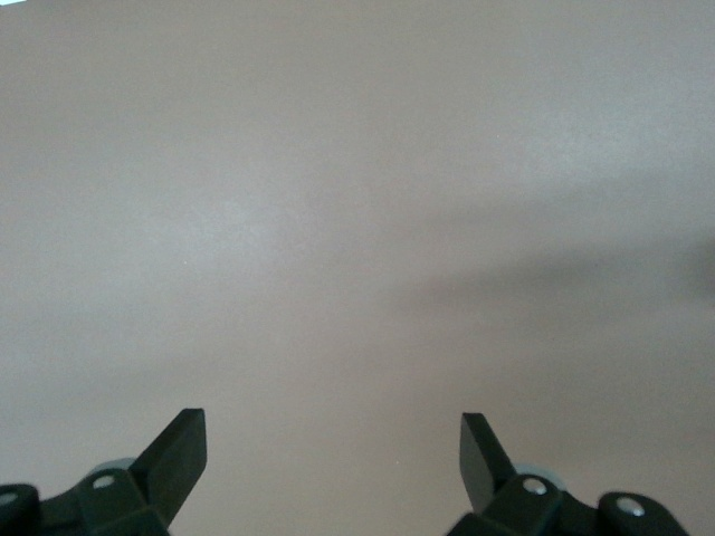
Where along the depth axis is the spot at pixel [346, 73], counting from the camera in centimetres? 47.7 centimeters
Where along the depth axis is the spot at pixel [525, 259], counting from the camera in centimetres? 49.8 centimeters
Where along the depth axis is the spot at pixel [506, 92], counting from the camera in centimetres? 47.6 centimeters
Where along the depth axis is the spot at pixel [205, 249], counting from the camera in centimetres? 50.4 centimeters
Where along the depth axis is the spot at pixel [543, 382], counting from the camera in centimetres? 51.5 centimeters
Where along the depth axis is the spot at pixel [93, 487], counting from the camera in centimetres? 10.2 centimeters
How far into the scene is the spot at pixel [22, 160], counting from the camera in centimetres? 49.6 centimeters
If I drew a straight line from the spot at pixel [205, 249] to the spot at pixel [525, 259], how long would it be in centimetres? 37.2 centimeters
